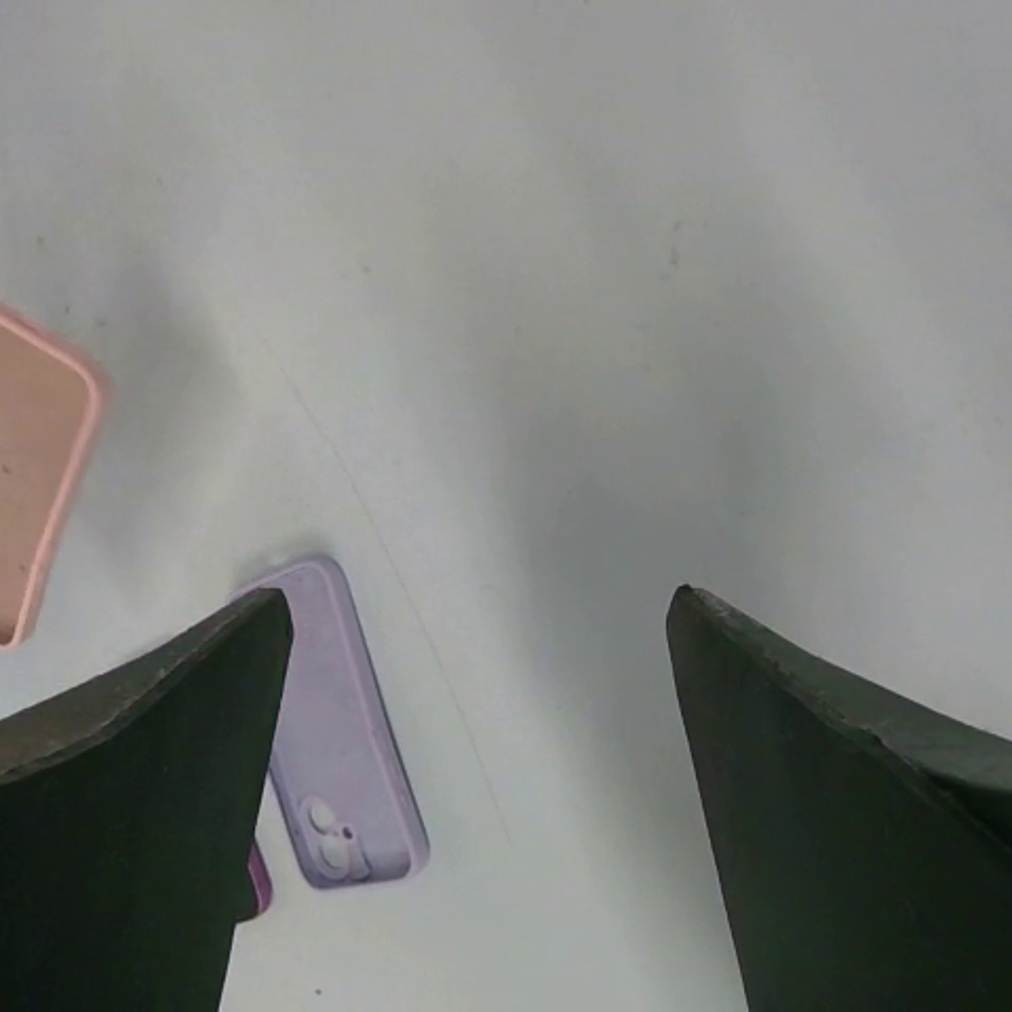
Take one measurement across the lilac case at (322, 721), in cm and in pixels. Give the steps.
Actual span ≈ 15.0 cm
Endpoints: (276, 575), (372, 881)
Apparent span = √((372 - 276)² + (881 - 575)²) = 321 px
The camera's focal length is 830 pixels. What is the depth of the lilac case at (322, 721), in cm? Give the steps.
Distance from the camera = focal length · actual span / apparent span = 830 · 15.0 / 321 = 38.8 cm
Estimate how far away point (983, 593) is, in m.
0.248
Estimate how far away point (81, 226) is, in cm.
46.5
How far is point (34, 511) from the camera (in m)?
0.331
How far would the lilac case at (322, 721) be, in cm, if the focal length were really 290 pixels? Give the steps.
Distance from the camera = focal length · actual span / apparent span = 290 · 15.0 / 321 = 13.6 cm
